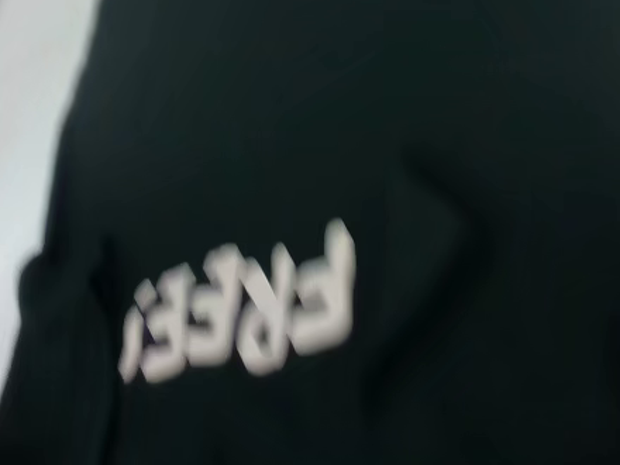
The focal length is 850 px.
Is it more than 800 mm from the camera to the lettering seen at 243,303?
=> no
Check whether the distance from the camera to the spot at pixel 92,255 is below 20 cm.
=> no
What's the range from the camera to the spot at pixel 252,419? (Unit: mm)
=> 380 mm.
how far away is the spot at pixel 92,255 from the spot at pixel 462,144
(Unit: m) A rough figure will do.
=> Around 0.30 m, point to point.
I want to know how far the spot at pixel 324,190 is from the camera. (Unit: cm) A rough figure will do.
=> I'd say 40 cm.
